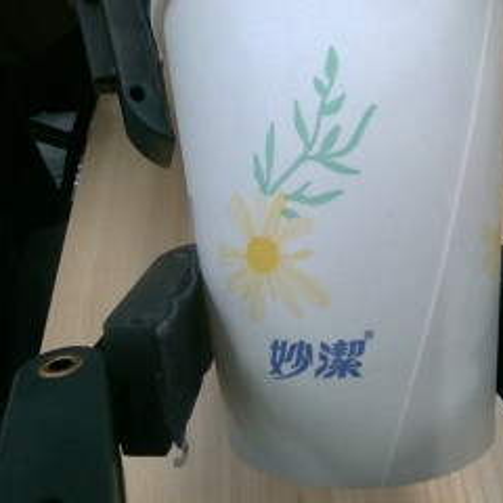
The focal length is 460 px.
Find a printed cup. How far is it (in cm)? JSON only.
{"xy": [338, 93], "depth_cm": 6.3}
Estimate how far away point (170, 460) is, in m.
0.188
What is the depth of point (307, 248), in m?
0.069
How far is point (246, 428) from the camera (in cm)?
8.4
